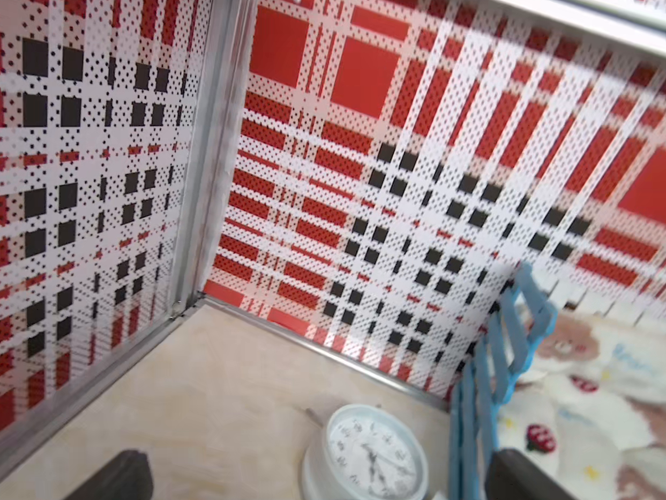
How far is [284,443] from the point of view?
1.174ft

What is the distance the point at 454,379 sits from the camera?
0.55 meters

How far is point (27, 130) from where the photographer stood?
255 millimetres

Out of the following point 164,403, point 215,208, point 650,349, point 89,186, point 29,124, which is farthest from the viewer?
point 215,208

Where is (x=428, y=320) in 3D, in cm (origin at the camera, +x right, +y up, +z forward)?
(14.0, -9.9, 53.8)

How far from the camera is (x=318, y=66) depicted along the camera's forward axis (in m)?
0.46

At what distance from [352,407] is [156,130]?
347 millimetres

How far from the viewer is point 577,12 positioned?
36.2 cm

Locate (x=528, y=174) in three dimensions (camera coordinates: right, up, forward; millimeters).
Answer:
(232, 83, 449)

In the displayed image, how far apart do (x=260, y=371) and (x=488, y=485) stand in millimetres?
377

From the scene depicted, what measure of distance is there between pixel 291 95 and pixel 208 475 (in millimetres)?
414

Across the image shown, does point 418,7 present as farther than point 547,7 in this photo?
Yes

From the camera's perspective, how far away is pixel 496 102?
0.43m

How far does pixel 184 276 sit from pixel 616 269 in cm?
57.7

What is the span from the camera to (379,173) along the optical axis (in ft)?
1.59

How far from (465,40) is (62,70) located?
388mm

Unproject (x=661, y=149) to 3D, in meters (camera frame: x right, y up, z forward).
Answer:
(0.352, 0.100, 0.412)

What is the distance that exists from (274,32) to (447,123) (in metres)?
0.24

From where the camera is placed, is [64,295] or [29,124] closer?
[29,124]

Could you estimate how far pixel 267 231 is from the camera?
0.55m

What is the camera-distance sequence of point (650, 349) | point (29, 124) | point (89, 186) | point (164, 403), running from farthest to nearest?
point (650, 349), point (164, 403), point (89, 186), point (29, 124)

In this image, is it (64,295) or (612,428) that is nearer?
(64,295)

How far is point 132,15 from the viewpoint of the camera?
312 mm
